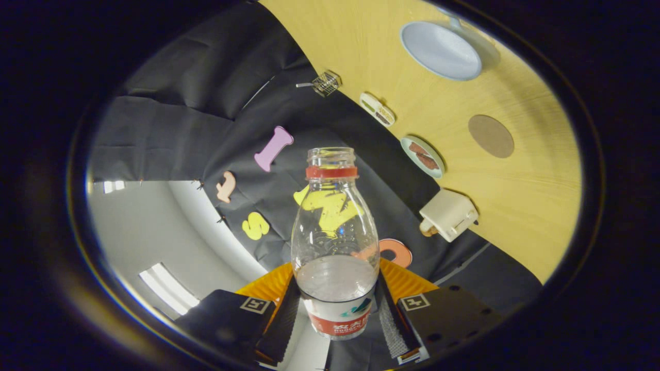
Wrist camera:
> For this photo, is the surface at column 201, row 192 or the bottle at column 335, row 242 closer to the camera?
the bottle at column 335, row 242
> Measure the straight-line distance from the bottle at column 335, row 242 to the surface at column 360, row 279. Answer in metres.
0.034 m
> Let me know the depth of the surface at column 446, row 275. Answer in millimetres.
685 mm
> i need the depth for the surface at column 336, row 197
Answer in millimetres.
98 mm
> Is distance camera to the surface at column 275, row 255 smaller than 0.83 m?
no
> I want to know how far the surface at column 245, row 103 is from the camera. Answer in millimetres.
822 mm
